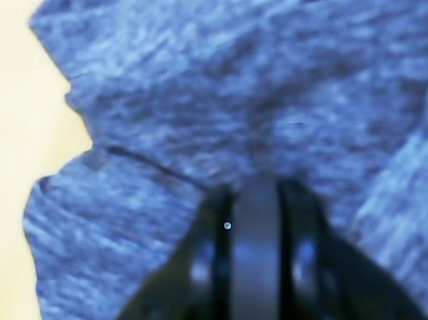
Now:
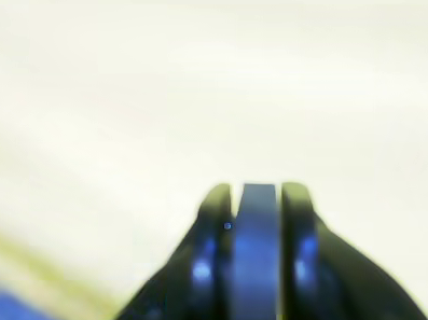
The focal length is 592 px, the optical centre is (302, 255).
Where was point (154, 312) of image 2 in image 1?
on the gripper
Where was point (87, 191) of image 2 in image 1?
out of view
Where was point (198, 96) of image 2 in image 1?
out of view
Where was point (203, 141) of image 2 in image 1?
out of view
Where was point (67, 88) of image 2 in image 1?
out of view
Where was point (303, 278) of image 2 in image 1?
on the gripper
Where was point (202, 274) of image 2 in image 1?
on the gripper
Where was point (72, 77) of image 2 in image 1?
out of view
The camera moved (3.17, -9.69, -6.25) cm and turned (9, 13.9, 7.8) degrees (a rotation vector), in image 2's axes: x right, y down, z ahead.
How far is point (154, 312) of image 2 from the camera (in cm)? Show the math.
In image 1: it moves with the camera, so can't triangulate
Estimated depth ≈ 8.7 cm
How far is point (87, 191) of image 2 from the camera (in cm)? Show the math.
In image 1: out of view, so can't triangulate
Estimated depth ≈ 19.8 cm
